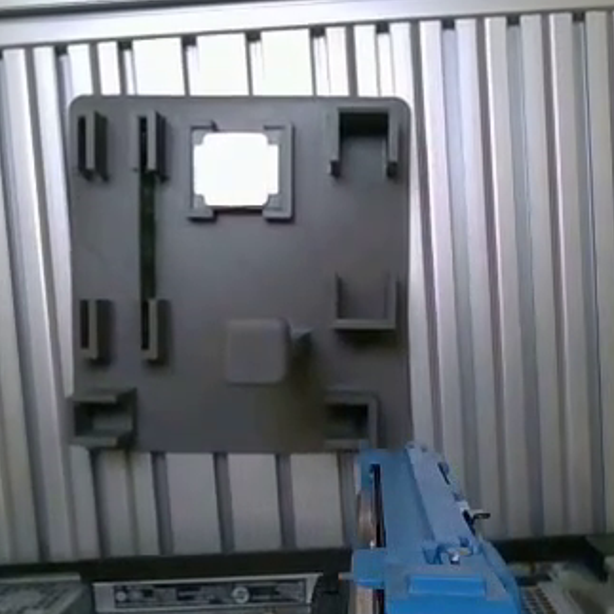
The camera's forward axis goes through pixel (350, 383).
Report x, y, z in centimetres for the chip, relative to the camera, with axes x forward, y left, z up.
44.1, 6.8, 12.6

